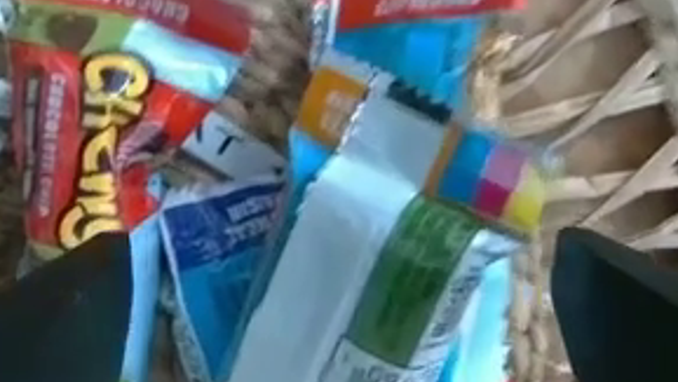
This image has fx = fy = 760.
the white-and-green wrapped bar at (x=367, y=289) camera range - 123 millimetres.
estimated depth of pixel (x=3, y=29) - 133 millimetres.
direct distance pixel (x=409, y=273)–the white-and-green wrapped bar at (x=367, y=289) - 8 millimetres.
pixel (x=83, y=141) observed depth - 123 millimetres.
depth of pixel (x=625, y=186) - 163 millimetres.
